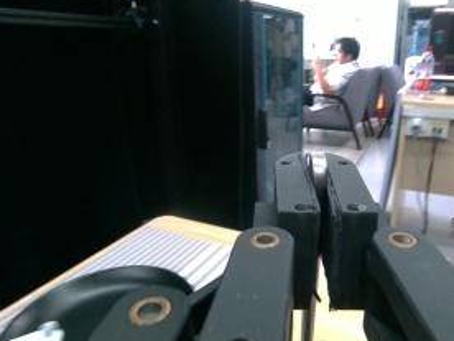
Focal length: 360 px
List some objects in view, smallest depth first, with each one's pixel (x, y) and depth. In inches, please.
1. white power socket: [416, 126]; 60.9 in
2. clear plastic bottle: [425, 68]; 63.7 in
3. gray armchair: [344, 111]; 135.9 in
4. gray armchair: [392, 79]; 146.5 in
5. gray armchair: [370, 111]; 152.4 in

